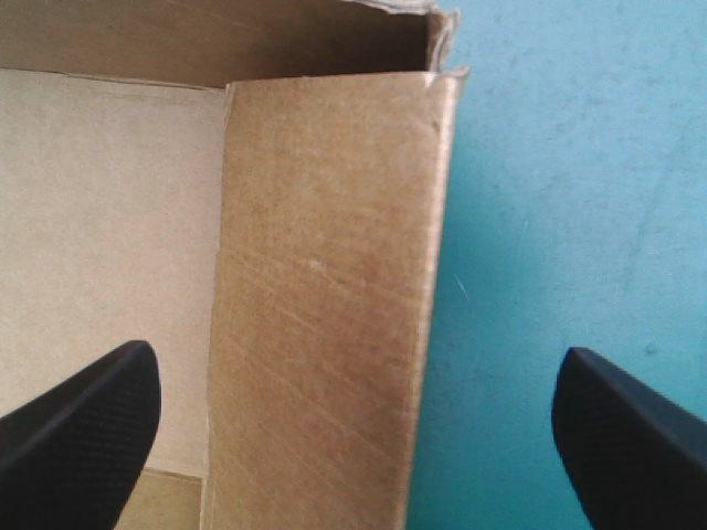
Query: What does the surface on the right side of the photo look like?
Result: It is a blue-green surface with some light scuffs and specks.
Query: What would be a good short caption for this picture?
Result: Looking down into an open container
Query: Give me the depth of the spot at pixel <675, 353>.
Result: about 213 mm
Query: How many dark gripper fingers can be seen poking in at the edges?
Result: Two dark gripper fingers can be seen, one on each side.
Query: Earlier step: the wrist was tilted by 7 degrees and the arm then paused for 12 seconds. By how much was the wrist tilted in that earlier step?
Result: 7 degrees
Query: Depth of the point at <112, 221> from the viewer?
Result: about 246 mm
Query: Depth to the spot at pixel <116, 172>, please.
Result: about 242 mm
Query: Quick one: depth of the spot at pixel <607, 35>?
Result: about 202 mm
